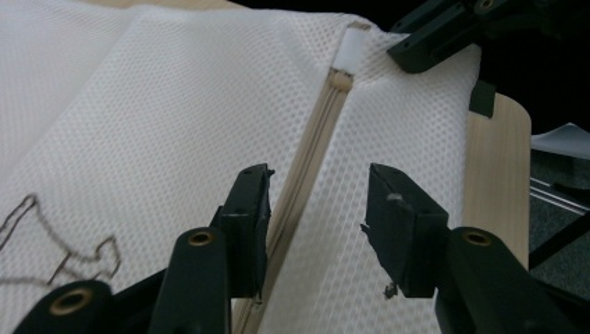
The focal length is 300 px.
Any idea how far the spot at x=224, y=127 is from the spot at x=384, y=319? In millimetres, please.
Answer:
138
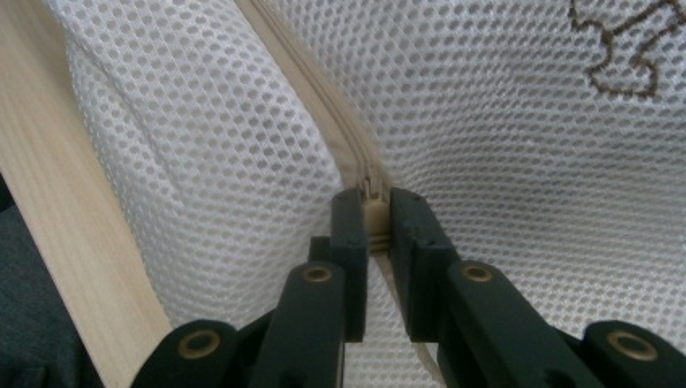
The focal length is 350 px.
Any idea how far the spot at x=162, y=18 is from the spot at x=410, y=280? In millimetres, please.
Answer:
99
